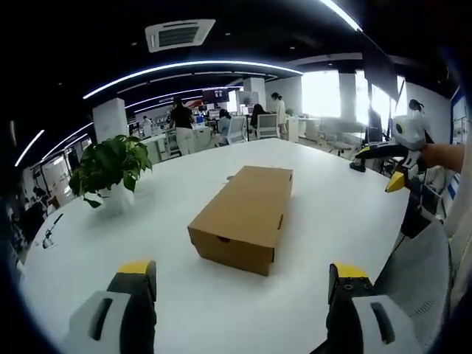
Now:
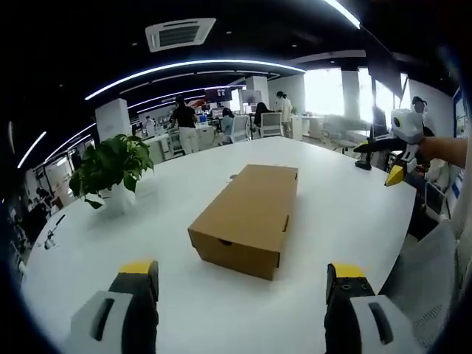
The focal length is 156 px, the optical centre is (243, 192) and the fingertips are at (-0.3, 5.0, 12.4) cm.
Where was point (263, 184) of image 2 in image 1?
[259, 185]
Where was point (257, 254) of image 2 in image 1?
[253, 250]
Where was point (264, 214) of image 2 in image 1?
[260, 213]
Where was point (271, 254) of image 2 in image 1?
[266, 250]
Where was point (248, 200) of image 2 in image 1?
[245, 200]
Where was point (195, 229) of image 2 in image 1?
[194, 227]
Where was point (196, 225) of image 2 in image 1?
[195, 223]
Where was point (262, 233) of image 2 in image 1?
[258, 231]
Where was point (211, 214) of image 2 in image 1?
[209, 213]
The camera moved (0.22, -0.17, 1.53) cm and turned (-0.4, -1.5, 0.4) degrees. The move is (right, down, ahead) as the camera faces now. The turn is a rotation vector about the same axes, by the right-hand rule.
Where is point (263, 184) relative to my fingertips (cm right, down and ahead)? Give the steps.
In image 1: (259, 185)
Lens distortion: small
Without the rotation = (259, 185) rotated by (0.4, 1.5, -0.4) degrees = (263, 184)
Disparity in x = 263 - 263 = 0 px, too small to triangulate
Depth by eye ≈ 35.8 cm
Right of the camera = (x - centre x) · depth / focal length = (263 - 243) · 35.8 / 156 = 4.6 cm
Down from the camera = (y - centre y) · depth / focal length = (184 - 192) · 35.8 / 156 = -1.8 cm
Offset = (right, down, depth) - fingertips = (4.6, -1.8, 35.8) - (-0.3, 5.0, 12.4) = (4.9, -6.8, 23.4) cm
If I closed now, would that point be between the fingertips? no
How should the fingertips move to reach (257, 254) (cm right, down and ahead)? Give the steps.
In image 1: (253, 250)
Lens distortion: small
Without the rotation = (253, 250) rotated by (0.4, 1.5, -0.4) degrees = (257, 249)
Disparity in y = 249 - 254 = -5 px, too small to triangulate
Depth by eye ≈ 21.0 cm
Right of the camera ≈ 2.1 cm
Down from the camera ≈ 8.8 cm
Offset = (right, down, depth) - fingertips = (2.1, 8.8, 21.0) - (-0.3, 5.0, 12.4) = (2.4, 3.8, 8.6) cm
If I closed now, would that point be between the fingertips? no
